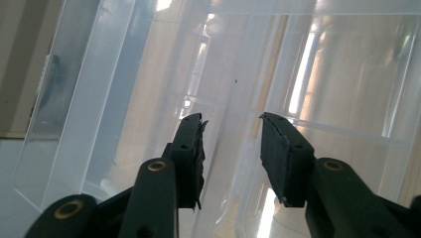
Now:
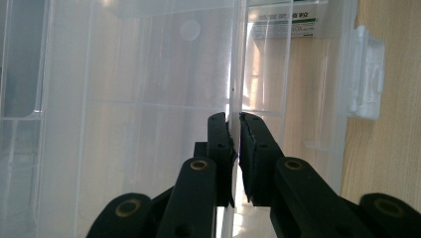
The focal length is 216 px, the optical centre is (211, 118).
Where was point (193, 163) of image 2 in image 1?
on the gripper
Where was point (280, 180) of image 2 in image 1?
on the gripper
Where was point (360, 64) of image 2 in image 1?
out of view
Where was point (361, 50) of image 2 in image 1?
out of view
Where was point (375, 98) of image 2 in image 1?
out of view
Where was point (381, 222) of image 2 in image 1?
on the gripper
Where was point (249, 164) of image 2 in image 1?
on the gripper
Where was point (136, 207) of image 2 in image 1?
on the gripper
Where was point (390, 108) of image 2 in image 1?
out of view
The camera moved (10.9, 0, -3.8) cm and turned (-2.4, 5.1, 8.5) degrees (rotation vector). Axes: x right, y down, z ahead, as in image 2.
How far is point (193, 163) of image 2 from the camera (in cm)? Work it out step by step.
Same point in image 1: it moves with the camera, so can't triangulate
Depth ~ 7.5 cm
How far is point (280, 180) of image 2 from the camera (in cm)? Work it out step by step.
Same point in image 1: it moves with the camera, so can't triangulate
Depth ~ 6.9 cm
